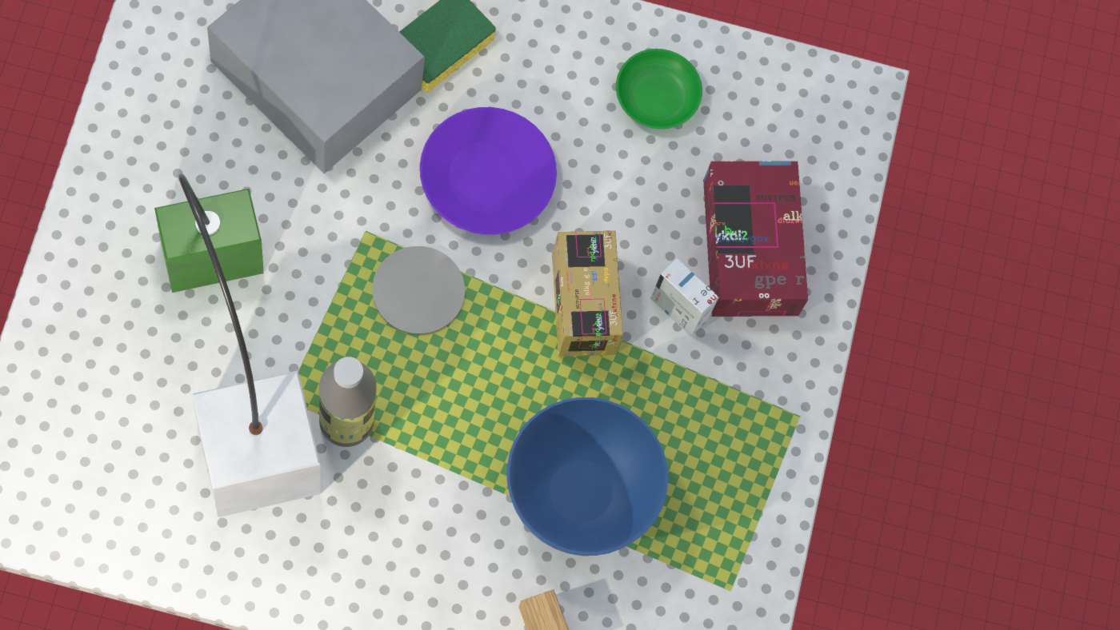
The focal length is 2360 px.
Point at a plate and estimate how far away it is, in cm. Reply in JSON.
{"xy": [488, 170], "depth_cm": 271.5}
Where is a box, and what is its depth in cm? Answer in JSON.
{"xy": [318, 69], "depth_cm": 263.7}
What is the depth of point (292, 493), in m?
2.545
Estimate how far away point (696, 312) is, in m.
2.610
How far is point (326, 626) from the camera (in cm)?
253.6
